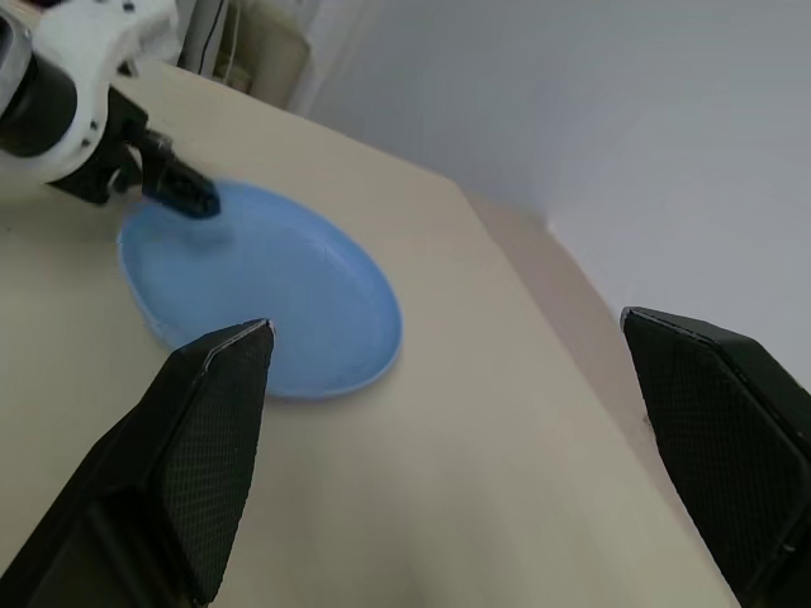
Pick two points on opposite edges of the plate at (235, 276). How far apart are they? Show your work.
Physical size ≈ 19.1 cm
Endpoints: (124, 225), (397, 351)
Size in pixels = √((397 - 124)² + (351 - 225)²) = 301 px
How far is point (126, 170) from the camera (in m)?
0.279
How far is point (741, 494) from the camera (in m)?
0.067
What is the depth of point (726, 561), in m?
0.070
